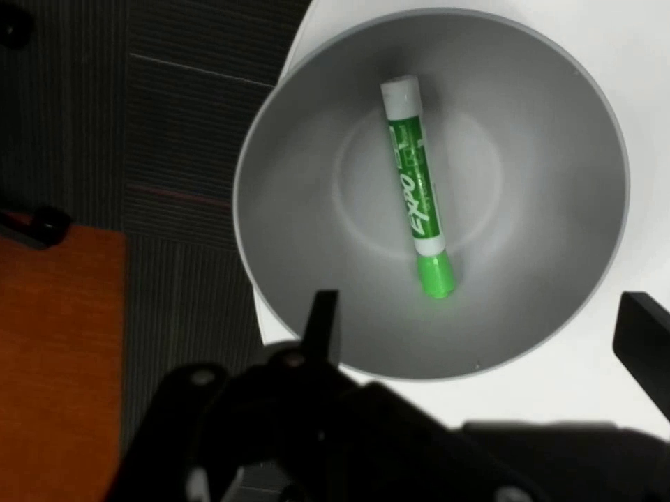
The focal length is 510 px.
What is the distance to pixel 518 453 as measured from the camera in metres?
0.09

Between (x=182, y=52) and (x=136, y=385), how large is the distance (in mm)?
775

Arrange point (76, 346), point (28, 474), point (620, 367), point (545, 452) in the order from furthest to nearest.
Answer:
point (28, 474)
point (76, 346)
point (620, 367)
point (545, 452)

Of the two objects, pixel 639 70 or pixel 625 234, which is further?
pixel 625 234

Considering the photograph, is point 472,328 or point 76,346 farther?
point 76,346

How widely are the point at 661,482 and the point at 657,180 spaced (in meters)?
0.26

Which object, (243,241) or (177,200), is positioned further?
(177,200)

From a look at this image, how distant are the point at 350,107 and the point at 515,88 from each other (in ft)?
0.26

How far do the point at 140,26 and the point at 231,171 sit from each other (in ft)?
0.96

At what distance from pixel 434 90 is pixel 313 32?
6.7 cm

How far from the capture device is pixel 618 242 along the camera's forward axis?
220 mm

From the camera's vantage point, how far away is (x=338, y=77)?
8.88 inches

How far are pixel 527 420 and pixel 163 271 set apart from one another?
939mm

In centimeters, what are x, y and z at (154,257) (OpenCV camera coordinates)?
(-37.8, 1.4, 112.1)

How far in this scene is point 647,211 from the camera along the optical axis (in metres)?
0.28

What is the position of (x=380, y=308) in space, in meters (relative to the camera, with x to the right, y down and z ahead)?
(0.026, 0.032, 0.281)

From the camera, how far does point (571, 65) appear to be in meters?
0.20

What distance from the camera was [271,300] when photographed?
252 millimetres

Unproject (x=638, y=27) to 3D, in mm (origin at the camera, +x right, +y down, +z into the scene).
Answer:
(151, -111, 243)

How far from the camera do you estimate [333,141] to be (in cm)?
26.6

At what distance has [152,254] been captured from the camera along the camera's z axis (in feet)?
3.67

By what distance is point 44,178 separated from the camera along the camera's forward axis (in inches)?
41.76

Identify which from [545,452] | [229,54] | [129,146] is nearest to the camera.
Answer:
[545,452]
